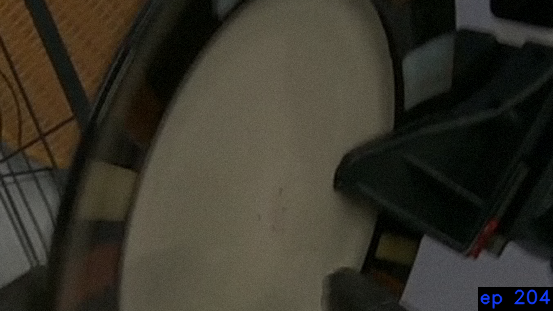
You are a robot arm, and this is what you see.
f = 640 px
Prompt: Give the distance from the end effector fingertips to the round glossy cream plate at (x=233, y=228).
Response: Distance from the fingertips to the round glossy cream plate at (x=233, y=228): 6.0 cm.

